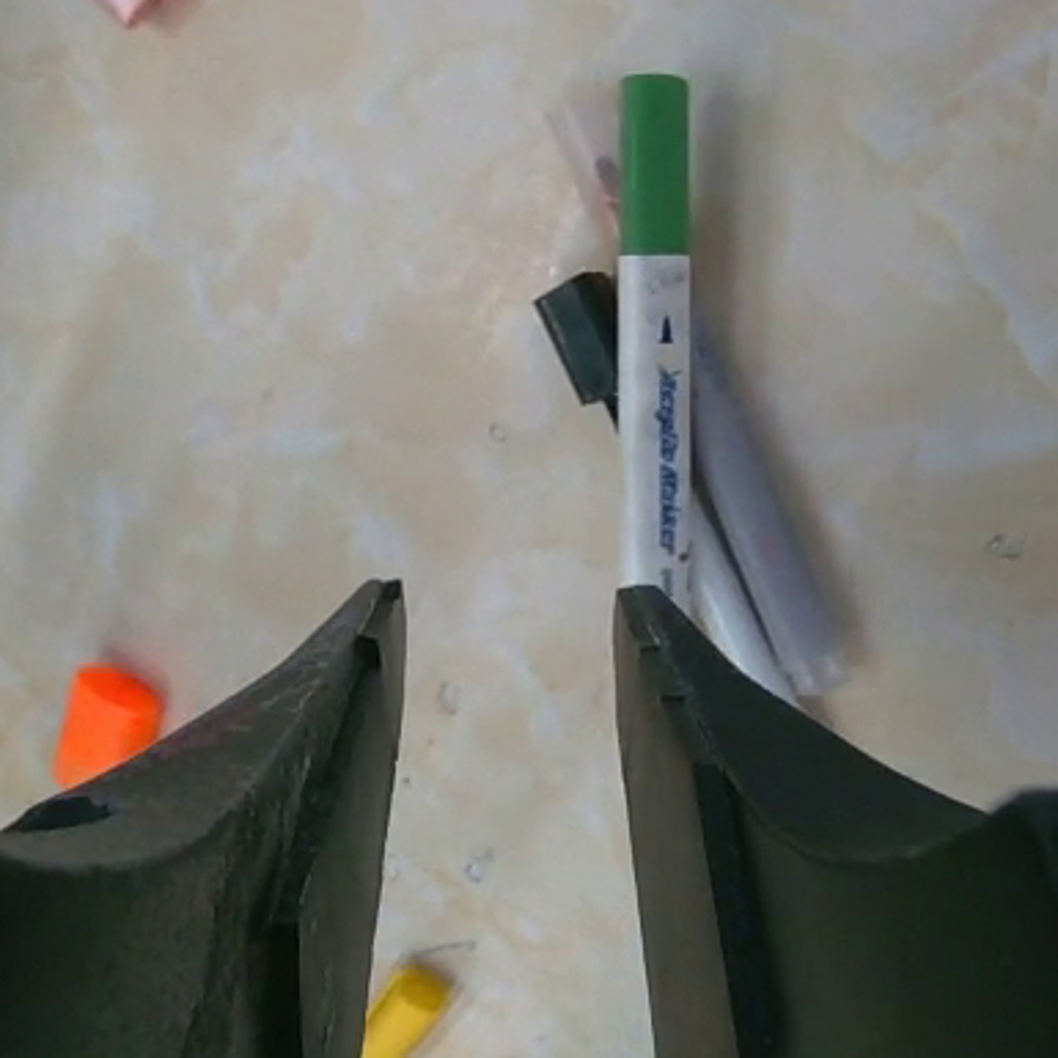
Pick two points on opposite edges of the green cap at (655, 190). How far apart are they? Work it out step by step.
Physical size ~ 3.0 cm
Opposite edges: (655, 75), (655, 254)
Size in the image = 254 - 75 = 179 px
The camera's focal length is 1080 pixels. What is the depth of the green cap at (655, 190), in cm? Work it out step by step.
Depth = focal length * physical size / size in the image = 1080 * 3.0 / 179 = 18.1 cm
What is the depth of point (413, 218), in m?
0.232
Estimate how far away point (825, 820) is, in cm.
6.7
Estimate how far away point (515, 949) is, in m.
0.240
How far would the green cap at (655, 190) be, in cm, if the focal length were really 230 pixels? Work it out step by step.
Depth = focal length * physical size / size in the image = 230 * 3.0 / 179 = 3.9 cm
